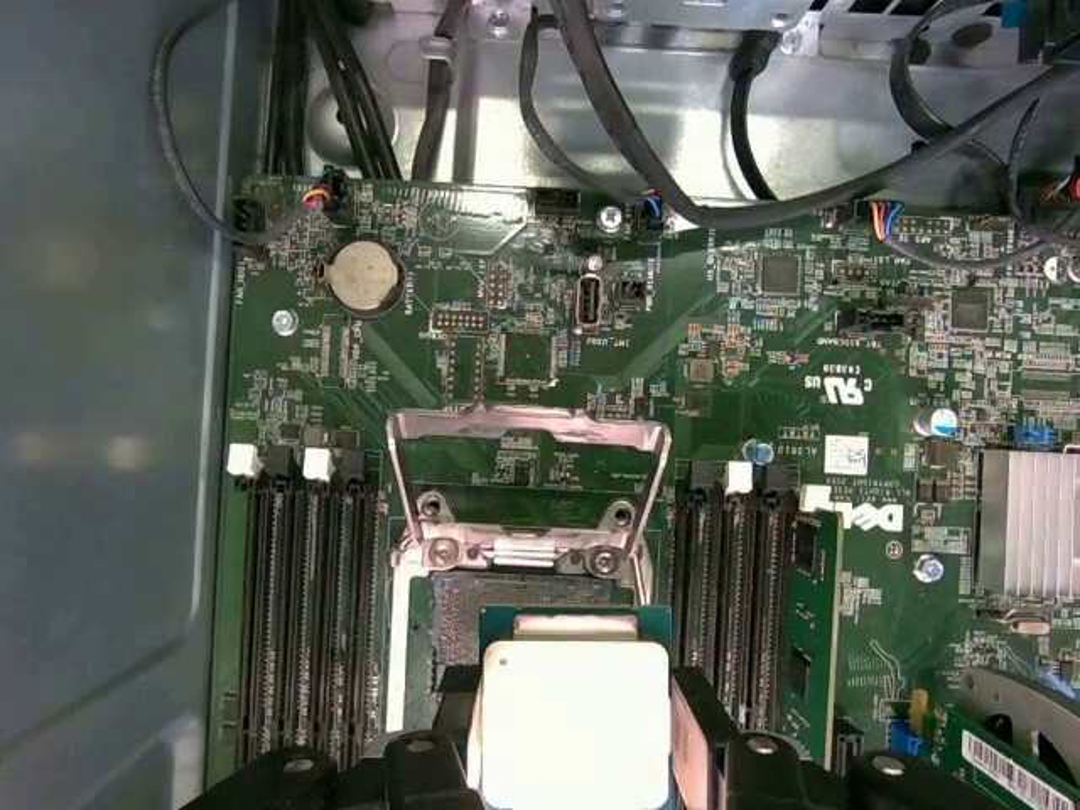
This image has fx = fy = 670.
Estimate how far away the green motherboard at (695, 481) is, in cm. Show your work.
True span ≈ 21.8 cm
Edge pixels: (228, 481), (979, 481)
Span in the image = 979 - 228 = 751 px
Depth = focal length * true span / span in the image = 670 * 21.8 / 751 = 19.4 cm
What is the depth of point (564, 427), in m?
0.197
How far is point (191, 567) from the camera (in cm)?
18.6
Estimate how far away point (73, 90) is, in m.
0.127
